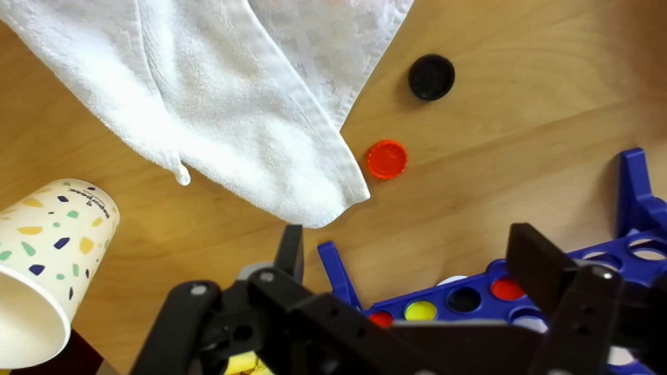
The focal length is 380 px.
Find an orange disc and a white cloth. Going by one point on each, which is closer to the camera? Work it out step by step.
Orange disc: at (387, 155), depth ~ 29.7 cm
White cloth: at (174, 66), depth ~ 24.1 cm
Comparison: 24.1 < 29.7
Closer: white cloth
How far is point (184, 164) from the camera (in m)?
0.295
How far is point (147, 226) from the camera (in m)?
0.323
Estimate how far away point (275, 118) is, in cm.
26.9
